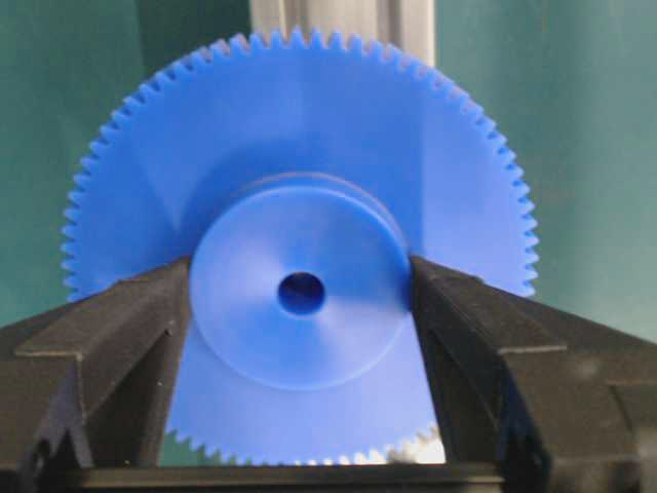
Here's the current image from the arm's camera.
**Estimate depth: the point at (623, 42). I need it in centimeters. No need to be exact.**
I'd estimate 24 cm.

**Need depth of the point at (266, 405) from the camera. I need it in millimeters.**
The point at (266, 405) sits about 180 mm away.

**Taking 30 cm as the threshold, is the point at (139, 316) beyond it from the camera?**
Nope

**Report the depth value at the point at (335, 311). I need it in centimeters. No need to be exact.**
I'd say 16 cm.

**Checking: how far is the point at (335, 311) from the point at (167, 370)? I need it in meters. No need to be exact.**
That's roughly 0.04 m.

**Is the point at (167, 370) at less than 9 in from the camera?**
Yep

